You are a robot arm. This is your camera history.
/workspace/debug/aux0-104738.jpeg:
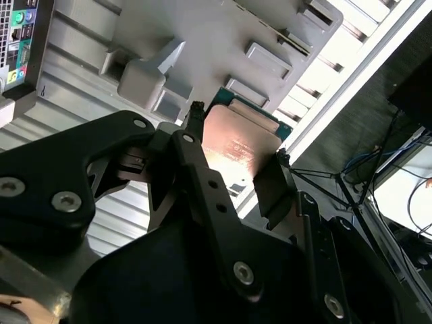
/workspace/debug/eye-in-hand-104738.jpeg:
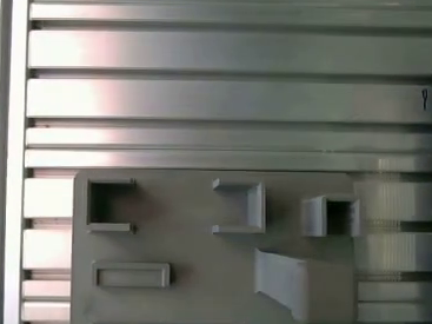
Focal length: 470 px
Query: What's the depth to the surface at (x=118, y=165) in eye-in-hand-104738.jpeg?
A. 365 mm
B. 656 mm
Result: A
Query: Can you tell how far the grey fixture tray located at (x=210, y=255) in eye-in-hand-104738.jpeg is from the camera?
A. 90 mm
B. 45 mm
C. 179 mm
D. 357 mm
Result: D
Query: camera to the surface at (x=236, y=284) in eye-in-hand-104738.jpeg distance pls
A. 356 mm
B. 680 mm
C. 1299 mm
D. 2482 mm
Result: A
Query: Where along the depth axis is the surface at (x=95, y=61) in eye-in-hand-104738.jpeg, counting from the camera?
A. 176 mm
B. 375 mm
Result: B
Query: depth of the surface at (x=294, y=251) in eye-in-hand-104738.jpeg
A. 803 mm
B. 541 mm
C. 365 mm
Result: C
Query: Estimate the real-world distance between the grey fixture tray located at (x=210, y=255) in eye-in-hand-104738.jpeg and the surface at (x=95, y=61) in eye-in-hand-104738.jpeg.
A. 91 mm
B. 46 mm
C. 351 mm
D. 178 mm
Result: D
